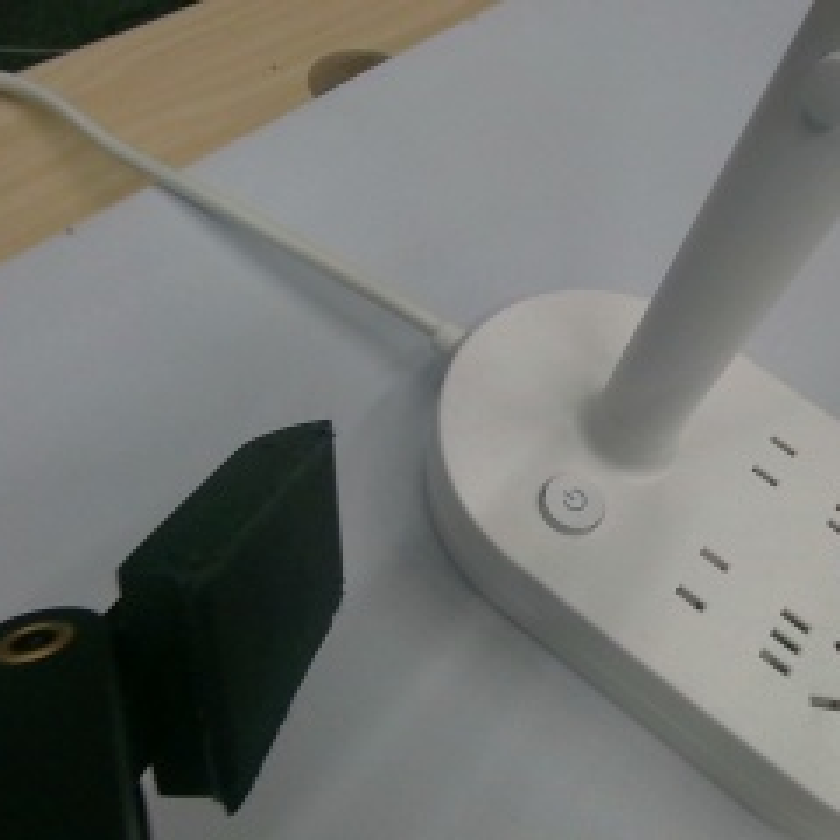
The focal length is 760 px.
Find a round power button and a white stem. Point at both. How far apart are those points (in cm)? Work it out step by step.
Round power button: pixel (572, 505), depth ≈ 18.5 cm
White stem: pixel (761, 225), depth ≈ 12.9 cm
Gap in the image plane ≈ 6.1 cm
Depth gap = 18.5 - 12.9 = 5.6 cm
Straight-line distance = sqrt(gap in the image plane^2 + depth gap^2) = sqrt(6.1^2 + 5.6^2) = 8.3 cm
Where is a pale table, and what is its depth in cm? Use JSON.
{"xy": [134, 404], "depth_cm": 21.0}
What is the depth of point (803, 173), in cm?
11.8
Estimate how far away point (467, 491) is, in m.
0.18
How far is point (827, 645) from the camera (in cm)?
18.2
